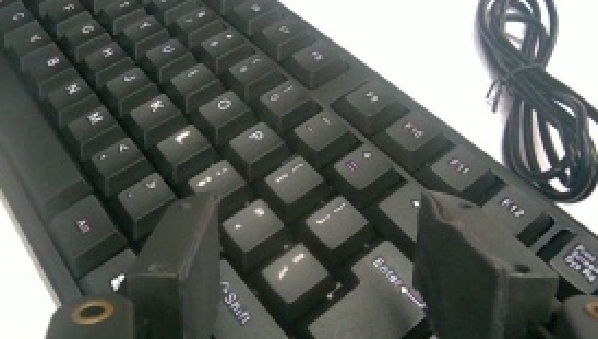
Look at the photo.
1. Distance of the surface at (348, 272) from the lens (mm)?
I'd say 125 millimetres.
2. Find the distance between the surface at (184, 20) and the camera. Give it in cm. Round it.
I'd estimate 19 centimetres.
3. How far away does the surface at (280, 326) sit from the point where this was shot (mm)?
Maybe 121 millimetres.
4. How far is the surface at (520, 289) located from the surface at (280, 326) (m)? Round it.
Roughly 0.07 metres in a straight line.
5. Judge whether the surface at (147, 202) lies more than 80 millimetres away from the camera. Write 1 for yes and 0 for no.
1
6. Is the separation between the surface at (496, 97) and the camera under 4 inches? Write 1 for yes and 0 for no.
0
